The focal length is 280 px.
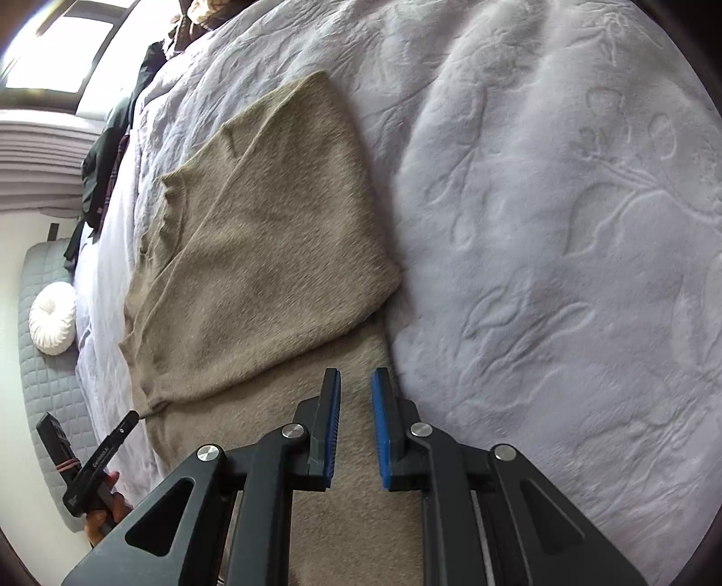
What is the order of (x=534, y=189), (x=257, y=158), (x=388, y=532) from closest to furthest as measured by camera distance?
1. (x=534, y=189)
2. (x=388, y=532)
3. (x=257, y=158)

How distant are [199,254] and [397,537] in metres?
0.238

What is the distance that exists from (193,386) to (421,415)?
8.01 inches

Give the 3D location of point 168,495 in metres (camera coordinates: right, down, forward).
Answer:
(-0.049, 0.050, 0.048)

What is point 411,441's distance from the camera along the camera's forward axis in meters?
0.074

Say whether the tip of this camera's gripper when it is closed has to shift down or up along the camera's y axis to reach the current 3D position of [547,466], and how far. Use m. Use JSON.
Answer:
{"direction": "down", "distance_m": 0.027}

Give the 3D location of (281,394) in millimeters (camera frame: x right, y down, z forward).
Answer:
(-44, 52, 154)

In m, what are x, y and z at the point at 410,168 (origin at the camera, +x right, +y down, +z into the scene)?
(0.026, -0.066, 0.120)

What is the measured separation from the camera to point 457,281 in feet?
0.360

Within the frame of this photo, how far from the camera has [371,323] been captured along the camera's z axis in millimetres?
131

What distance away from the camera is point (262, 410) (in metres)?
0.164

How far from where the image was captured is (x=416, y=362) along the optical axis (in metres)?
0.120

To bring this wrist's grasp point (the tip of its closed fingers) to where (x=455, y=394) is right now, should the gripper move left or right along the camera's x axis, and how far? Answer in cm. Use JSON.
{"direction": "right", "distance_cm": 4.1}

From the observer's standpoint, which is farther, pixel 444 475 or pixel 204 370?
pixel 204 370

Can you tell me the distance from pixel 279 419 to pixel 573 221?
181mm

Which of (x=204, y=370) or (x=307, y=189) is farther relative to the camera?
(x=204, y=370)

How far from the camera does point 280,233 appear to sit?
0.152 m

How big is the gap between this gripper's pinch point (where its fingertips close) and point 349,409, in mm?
15

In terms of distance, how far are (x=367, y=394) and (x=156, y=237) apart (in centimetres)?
29.0

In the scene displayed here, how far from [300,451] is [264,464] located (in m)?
0.014

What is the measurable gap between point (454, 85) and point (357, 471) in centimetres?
20.1

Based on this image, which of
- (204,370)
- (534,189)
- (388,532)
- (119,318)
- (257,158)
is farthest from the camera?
(119,318)

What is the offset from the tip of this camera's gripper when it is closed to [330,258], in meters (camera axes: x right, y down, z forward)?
(-0.013, -0.060, 0.005)

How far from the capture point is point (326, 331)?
0.446 ft

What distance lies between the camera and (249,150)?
5.91 inches

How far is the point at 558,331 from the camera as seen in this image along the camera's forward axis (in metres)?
0.084

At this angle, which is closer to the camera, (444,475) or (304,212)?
(444,475)
